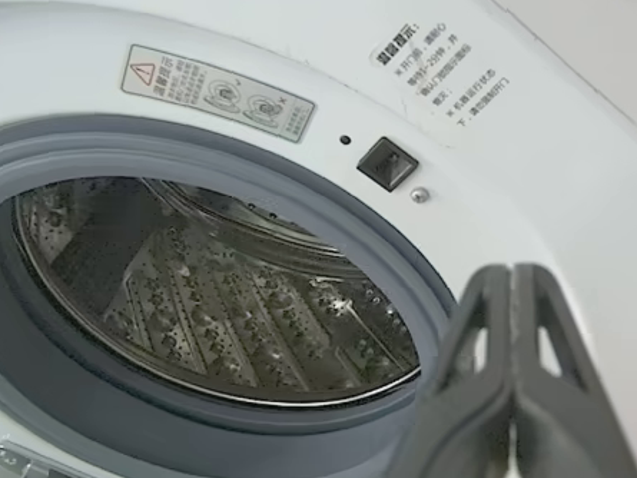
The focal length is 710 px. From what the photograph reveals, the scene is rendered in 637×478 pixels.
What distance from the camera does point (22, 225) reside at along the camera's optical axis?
55.8 centimetres

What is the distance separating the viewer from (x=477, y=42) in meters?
0.269

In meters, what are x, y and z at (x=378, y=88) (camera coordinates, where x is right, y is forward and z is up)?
(0.024, 0.292, 0.062)

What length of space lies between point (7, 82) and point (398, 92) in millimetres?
184

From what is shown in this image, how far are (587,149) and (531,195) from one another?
0.034m

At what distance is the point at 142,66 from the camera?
0.339 m

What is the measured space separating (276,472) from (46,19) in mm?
374

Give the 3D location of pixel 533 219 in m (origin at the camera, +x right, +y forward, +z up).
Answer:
(0.097, 0.316, 0.010)

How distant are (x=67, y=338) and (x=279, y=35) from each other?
0.387 meters

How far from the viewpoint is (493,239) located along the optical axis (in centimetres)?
34.9

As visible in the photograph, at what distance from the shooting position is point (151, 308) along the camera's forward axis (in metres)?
0.700

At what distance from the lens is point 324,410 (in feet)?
2.067

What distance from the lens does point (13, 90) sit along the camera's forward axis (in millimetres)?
366

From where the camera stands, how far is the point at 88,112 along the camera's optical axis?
36.4 centimetres

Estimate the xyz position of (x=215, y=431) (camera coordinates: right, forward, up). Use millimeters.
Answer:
(-82, 619, -158)

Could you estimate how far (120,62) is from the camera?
13.38 inches
